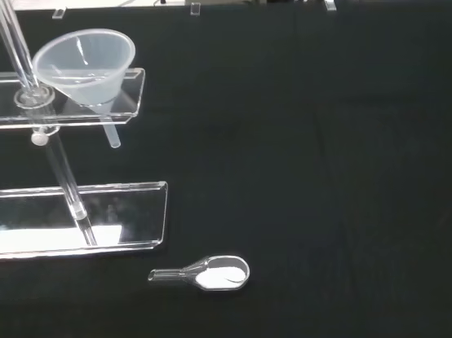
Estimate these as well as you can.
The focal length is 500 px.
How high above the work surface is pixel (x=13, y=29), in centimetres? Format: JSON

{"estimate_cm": 25.3}

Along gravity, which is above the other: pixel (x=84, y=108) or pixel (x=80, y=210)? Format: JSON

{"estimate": "pixel (x=84, y=108)"}

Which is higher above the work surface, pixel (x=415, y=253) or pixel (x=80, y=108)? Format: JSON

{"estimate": "pixel (x=80, y=108)"}

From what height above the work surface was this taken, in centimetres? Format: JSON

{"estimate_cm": 47.1}

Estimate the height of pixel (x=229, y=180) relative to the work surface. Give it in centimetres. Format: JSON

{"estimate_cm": 0.0}

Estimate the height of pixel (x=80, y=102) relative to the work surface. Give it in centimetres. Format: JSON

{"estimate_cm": 18.9}

